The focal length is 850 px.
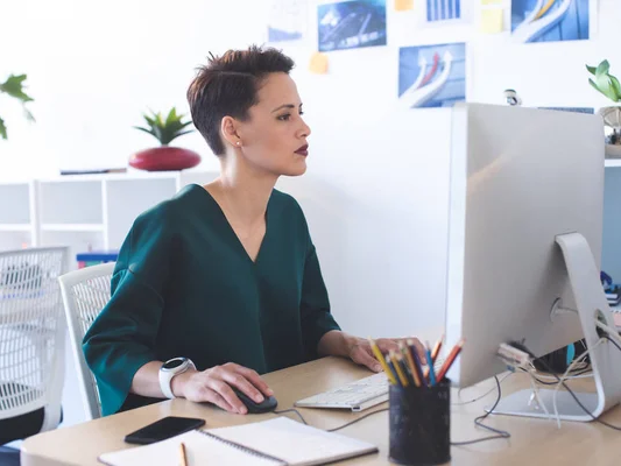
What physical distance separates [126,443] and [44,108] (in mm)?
2938

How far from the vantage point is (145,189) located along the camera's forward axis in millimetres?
3327

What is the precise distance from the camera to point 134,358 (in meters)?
1.39

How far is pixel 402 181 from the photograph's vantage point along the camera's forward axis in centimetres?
283

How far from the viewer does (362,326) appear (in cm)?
296

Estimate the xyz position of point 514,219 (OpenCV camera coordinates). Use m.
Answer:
(0.25, -0.02, 1.04)

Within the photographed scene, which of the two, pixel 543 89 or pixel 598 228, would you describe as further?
pixel 543 89

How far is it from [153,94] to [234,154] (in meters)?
1.82

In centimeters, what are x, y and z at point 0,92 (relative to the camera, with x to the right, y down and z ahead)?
(-135, -61, 368)

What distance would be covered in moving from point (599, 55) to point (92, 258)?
6.09ft

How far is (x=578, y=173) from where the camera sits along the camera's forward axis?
120 cm

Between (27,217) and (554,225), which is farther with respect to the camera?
(27,217)

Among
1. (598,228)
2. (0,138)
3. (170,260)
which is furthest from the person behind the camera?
(0,138)

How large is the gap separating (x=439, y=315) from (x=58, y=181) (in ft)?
5.18

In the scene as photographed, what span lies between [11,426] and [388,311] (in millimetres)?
1287

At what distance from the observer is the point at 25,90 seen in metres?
3.75

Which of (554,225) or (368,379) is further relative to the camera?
(368,379)

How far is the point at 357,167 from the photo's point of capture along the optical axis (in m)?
2.92

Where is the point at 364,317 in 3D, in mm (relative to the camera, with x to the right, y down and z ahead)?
(187, 295, 2961)

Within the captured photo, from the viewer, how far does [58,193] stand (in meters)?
3.49

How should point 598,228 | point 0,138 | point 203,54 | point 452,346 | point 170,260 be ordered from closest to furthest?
1. point 452,346
2. point 598,228
3. point 170,260
4. point 203,54
5. point 0,138

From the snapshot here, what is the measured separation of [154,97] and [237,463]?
260cm

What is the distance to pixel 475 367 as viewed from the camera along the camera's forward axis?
3.34 ft
